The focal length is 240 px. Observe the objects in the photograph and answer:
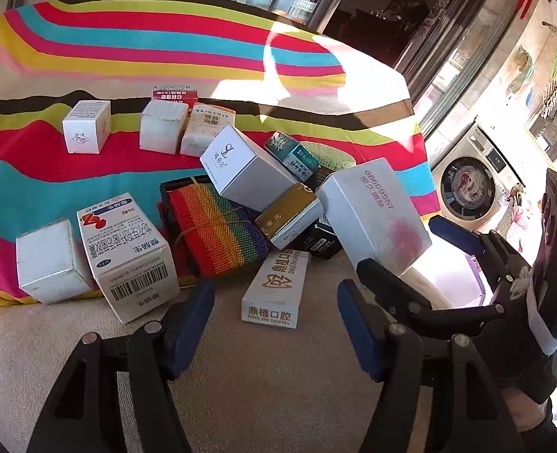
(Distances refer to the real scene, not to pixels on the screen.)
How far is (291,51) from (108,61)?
1.332 feet

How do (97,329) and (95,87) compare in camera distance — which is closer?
(97,329)

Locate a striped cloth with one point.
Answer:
(81, 38)

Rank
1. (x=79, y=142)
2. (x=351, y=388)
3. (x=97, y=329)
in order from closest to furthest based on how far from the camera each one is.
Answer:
(x=97, y=329) < (x=351, y=388) < (x=79, y=142)

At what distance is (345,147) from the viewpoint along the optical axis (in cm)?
35.8

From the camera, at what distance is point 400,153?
1.360 ft

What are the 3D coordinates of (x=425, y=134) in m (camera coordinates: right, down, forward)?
(1.071, -0.659, 1.385)

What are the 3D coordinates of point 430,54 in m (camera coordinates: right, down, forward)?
(0.747, -0.828, 0.732)

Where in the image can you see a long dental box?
[277, 287]

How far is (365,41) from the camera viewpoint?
1.80 meters

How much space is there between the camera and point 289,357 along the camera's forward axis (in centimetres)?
13.0

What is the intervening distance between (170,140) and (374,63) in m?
0.53

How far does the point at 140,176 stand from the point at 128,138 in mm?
57

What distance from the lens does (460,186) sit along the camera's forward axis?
54.33 inches

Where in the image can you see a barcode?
(140, 282)

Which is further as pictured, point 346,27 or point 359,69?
point 346,27

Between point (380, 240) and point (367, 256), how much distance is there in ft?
0.04

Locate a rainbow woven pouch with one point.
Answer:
[216, 230]

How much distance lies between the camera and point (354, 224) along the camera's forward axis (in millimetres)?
139

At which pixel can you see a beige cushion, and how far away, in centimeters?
[266,383], 11.3 centimeters

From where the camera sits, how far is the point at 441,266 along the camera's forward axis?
0.49 metres

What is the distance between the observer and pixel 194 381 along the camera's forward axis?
10.1 cm
